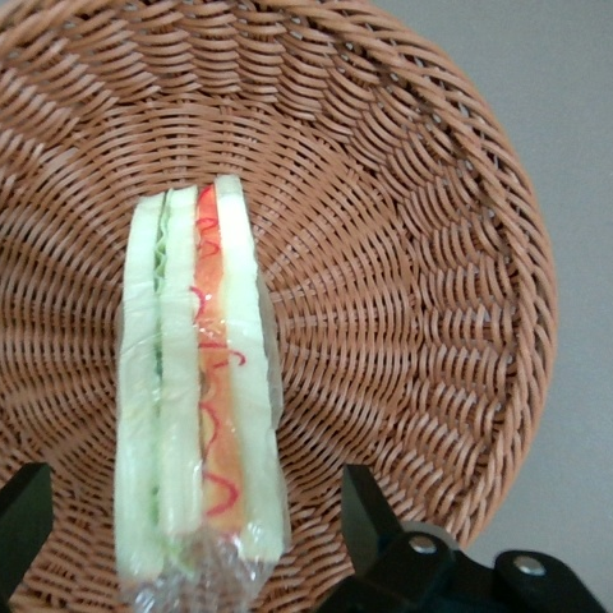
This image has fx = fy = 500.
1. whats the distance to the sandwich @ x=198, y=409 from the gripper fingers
28 mm
